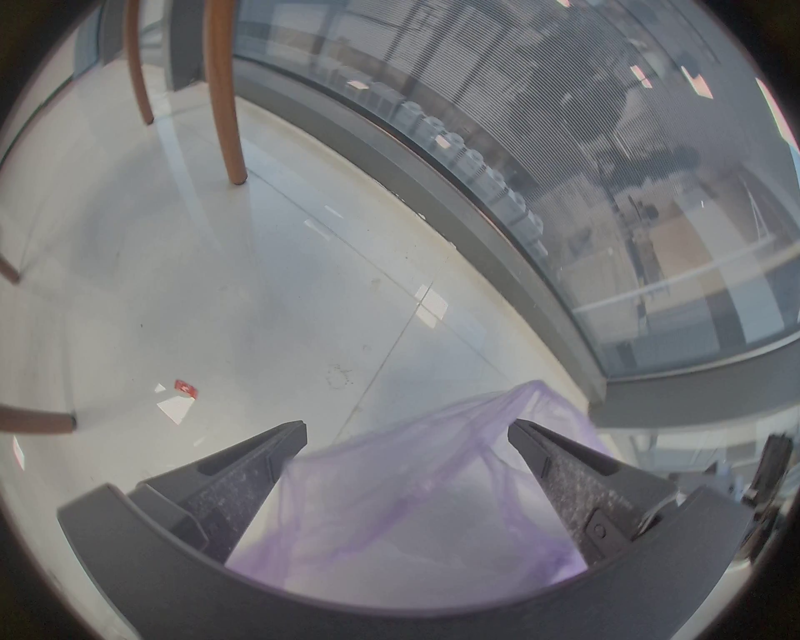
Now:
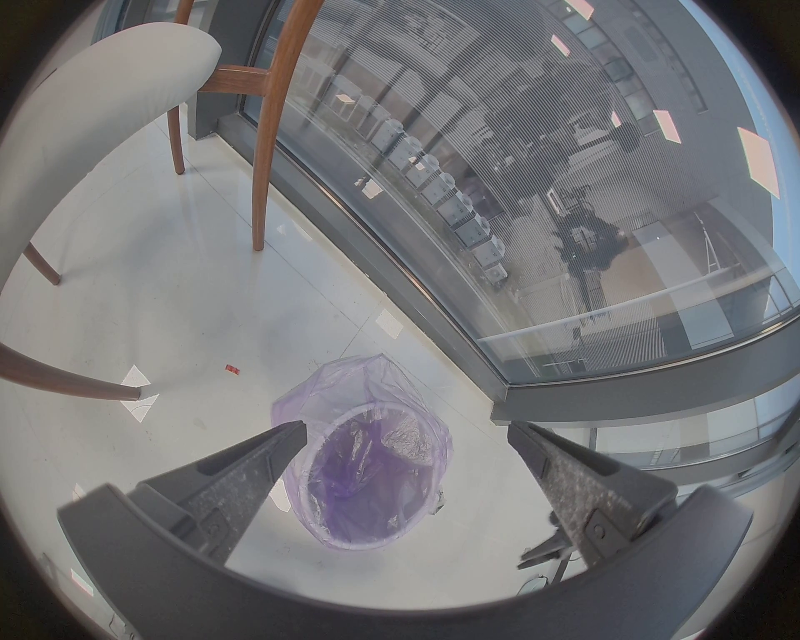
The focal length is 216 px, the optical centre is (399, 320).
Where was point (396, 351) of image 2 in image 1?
[479, 337]
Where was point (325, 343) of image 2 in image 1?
[359, 331]
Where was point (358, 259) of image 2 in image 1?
[406, 187]
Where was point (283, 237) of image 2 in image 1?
[281, 164]
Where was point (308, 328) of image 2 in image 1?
[325, 304]
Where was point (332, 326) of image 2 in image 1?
[370, 299]
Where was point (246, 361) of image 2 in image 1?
[209, 372]
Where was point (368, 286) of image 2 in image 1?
[424, 232]
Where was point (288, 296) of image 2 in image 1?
[285, 249]
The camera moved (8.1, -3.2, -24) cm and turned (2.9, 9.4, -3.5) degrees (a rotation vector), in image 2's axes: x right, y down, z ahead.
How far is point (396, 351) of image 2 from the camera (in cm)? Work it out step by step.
Same point in image 1: (479, 337)
Lens distortion: small
Corrected for the turn = (479, 337) rotated by (-2.9, -9.4, 3.5) degrees = (440, 351)
Disparity in x = 440 - 396 = 44 px
Pixels from centre = 440 - 399 = 41 px
Depth = (focal length * move right - pixels from centre * move ahead) / disparity = (216 * 8.1 - 41 * (-24)) / 44 = (1749.6 - (-984)) / 44 = 2733.6 / 44 = 62.1 cm
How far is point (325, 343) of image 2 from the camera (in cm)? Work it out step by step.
Same point in image 1: (359, 331)
Lens distortion: small
Corrected for the turn = (359, 331) rotated by (-2.9, -9.4, 3.5) degrees = (320, 339)
Disparity in x = 320 - 325 = -5 px, too small to triangulate
Depth ~ 49.5 cm
